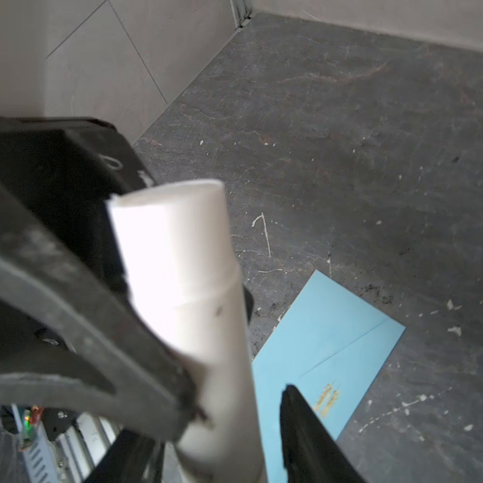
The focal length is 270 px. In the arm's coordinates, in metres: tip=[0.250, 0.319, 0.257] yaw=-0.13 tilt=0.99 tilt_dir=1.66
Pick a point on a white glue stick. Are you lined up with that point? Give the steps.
White glue stick: pixel (170, 220)
Going straight down, the gripper lands at: (221, 396)
Error right in the image: about 0.014 m (as if seen from straight overhead; perspective puts the point's pixel left of the landing spot)
Error up in the image: about 0.026 m
Image right, in the arm's axes = (cos(yaw), sin(yaw)) = (cos(-0.13), sin(-0.13)) = (0.992, -0.130)
Image up, in the arm's axes = (-sin(yaw), cos(yaw)) = (0.130, 0.992)
Move = error right * image right + error up * image up = 0.014 * (0.992, -0.130) + 0.026 * (0.130, 0.992) = (0.017, 0.024) m
Target = tip + move = (0.250, 0.319) + (0.017, 0.024) = (0.267, 0.343) m
Length of the move = sqrt(0.017^2 + 0.024^2) = 0.029 m
Lined up (within 0.02 m)? 0.029 >= 0.02, so no
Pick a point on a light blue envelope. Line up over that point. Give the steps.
Light blue envelope: pixel (325, 351)
Going straight down, the gripper lands at: (221, 396)
Error right in the image: about 0.042 m
Error up in the image: about 0.040 m
Image right, in the arm's axes = (cos(yaw), sin(yaw)) = (cos(-0.13), sin(-0.13)) = (0.992, -0.130)
Image up, in the arm's axes = (-sin(yaw), cos(yaw)) = (0.130, 0.992)
Move = error right * image right + error up * image up = 0.042 * (0.992, -0.130) + 0.040 * (0.130, 0.992) = (0.047, 0.034) m
Target = tip + move = (0.250, 0.319) + (0.047, 0.034) = (0.297, 0.353) m
Length of the move = sqrt(0.047^2 + 0.034^2) = 0.058 m
Lined up already (within 0.02 m)? 0.058 >= 0.02, so no
